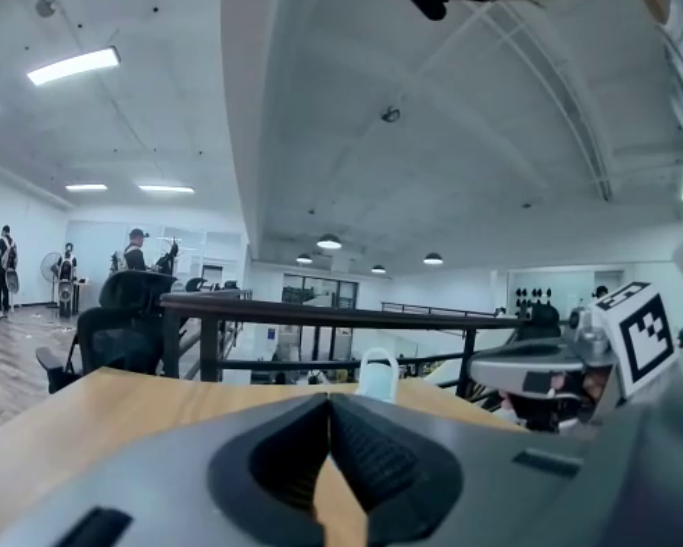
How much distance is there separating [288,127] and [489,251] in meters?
5.119

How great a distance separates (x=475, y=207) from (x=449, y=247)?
4.356 ft

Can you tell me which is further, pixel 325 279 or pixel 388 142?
pixel 325 279

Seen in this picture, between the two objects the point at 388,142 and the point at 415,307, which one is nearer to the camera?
the point at 388,142

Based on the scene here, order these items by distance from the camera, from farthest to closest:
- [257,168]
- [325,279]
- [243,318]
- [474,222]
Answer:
[325,279], [474,222], [257,168], [243,318]

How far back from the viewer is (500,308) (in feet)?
13.959

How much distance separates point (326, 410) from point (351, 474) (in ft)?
0.107

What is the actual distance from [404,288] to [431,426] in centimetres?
608.3

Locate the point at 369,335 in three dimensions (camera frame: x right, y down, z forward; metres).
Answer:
(0.950, 2.026, 6.638)

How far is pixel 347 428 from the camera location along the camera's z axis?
0.260 ft

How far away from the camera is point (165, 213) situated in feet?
11.637

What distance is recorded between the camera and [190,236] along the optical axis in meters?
3.828

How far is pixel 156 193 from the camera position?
336.0cm

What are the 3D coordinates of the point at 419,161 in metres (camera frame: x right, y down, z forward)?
(1.264, -1.808, 3.098)

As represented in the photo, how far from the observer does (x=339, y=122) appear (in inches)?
97.32

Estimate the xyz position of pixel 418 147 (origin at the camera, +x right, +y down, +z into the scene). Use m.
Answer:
(1.144, -1.869, 2.803)

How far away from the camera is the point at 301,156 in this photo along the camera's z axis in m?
3.133

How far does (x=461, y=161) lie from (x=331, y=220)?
10.668 ft

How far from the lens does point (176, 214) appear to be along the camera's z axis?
3652 millimetres

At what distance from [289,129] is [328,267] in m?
4.148

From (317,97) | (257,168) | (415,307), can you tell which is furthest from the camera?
(415,307)

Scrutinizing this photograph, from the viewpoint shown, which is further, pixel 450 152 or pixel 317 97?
pixel 450 152

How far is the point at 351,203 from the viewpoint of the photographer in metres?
4.535
